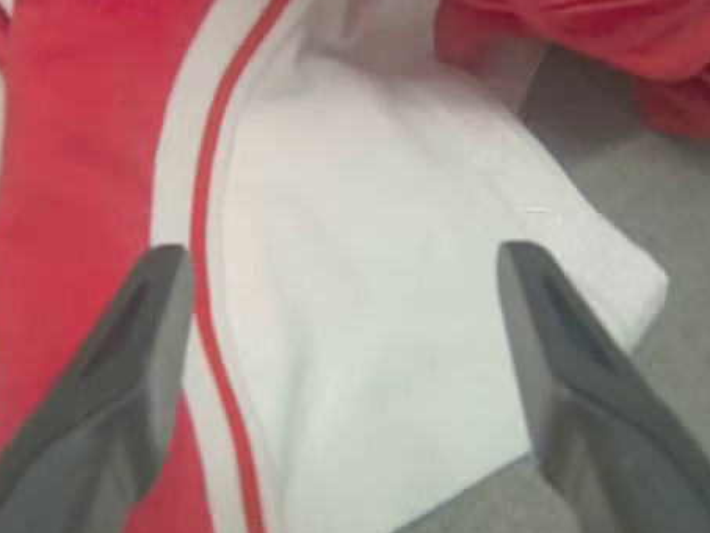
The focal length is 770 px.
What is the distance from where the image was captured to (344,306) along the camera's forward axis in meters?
0.158

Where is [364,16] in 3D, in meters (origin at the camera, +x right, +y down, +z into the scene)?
(0.002, -0.062, 0.187)

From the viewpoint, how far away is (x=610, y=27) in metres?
0.174

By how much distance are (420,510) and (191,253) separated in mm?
64

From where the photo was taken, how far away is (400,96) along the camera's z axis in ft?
0.626

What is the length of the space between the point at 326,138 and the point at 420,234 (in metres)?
0.031

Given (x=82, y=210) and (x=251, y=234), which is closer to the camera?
(x=82, y=210)

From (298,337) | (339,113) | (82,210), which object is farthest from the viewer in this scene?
(339,113)

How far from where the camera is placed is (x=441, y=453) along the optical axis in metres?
0.154

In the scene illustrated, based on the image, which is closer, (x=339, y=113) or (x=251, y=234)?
(x=251, y=234)

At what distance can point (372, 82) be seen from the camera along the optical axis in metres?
0.190

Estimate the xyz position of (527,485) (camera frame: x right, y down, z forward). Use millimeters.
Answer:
(35, 44, 159)

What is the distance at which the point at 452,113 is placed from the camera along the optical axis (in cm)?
19.4

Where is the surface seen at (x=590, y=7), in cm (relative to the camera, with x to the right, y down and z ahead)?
(5.2, -5.7, 16.6)

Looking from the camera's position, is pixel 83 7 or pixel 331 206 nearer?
pixel 83 7

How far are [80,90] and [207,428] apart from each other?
0.063 meters

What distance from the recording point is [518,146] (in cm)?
19.5

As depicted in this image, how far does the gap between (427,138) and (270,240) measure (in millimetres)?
53

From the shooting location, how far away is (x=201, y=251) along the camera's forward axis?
0.467ft

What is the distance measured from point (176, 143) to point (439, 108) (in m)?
0.075

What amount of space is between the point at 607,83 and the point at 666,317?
8.9 centimetres

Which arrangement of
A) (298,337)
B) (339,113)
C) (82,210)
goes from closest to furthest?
1. (82,210)
2. (298,337)
3. (339,113)

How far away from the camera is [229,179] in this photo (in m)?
0.160
